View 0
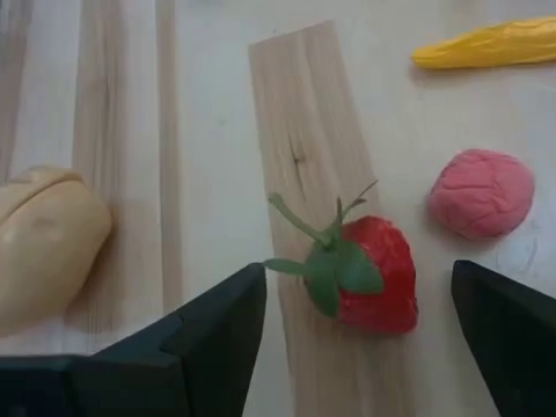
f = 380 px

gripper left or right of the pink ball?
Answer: left
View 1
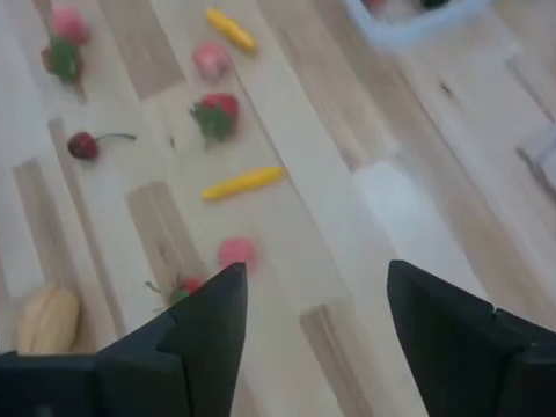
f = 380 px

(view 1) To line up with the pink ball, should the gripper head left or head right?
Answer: left
